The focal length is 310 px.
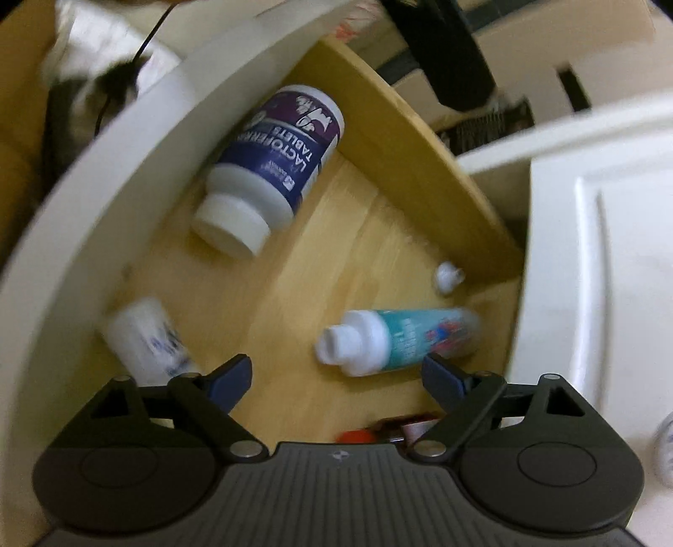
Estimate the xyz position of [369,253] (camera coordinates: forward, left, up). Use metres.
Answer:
(0.258, -0.027, 0.026)

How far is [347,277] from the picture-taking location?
24.6 cm

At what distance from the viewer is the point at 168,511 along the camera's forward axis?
3.6 centimetres

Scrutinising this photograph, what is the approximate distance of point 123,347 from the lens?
126 millimetres

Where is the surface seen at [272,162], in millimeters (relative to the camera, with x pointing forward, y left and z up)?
(154, 34, 65)

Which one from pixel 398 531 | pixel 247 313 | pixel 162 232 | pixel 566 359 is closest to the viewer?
pixel 398 531

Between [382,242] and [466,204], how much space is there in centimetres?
7.9

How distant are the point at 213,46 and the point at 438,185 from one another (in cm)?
19.1

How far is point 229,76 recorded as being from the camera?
3.20 inches

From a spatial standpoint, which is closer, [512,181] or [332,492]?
[332,492]

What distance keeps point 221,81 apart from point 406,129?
148mm

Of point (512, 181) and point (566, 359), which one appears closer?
point (566, 359)

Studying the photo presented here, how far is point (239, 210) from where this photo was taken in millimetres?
154

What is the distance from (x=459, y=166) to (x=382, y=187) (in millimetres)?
68

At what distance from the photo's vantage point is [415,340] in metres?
0.227

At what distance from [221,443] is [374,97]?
0.681ft

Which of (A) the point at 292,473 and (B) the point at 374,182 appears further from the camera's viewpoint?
(B) the point at 374,182

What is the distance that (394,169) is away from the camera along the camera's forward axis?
0.753 ft

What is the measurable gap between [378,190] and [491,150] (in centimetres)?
10.2

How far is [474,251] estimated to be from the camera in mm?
273

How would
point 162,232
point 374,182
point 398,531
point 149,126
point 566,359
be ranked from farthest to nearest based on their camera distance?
1. point 374,182
2. point 162,232
3. point 566,359
4. point 149,126
5. point 398,531

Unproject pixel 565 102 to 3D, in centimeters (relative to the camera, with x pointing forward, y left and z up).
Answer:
(26.3, -28.8, 23.1)

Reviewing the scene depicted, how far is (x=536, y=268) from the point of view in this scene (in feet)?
0.447
